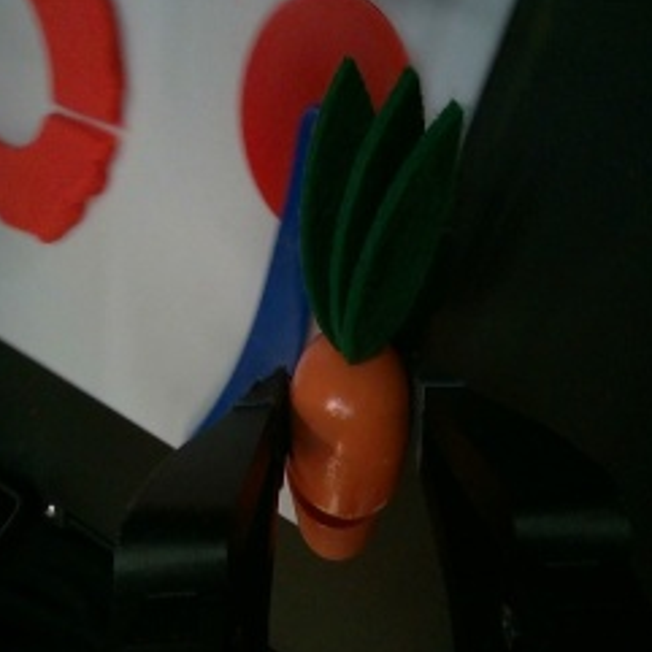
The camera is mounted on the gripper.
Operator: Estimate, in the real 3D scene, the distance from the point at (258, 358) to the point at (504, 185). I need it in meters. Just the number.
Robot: 0.103
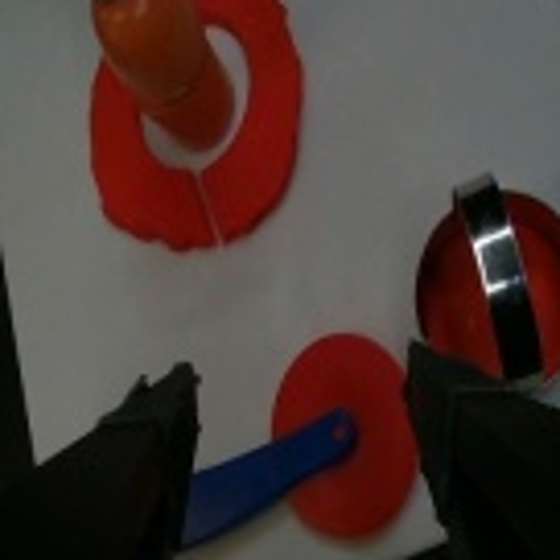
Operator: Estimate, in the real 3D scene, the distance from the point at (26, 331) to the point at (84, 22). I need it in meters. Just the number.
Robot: 0.129
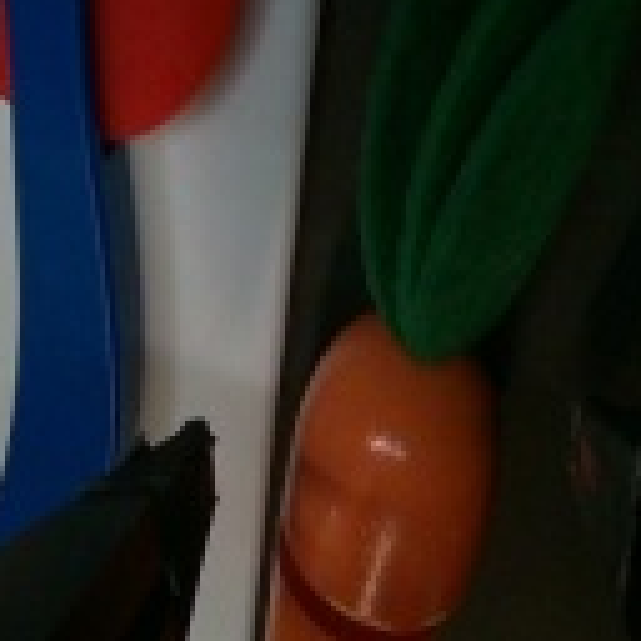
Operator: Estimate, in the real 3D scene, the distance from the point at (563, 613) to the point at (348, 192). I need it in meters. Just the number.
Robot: 0.092
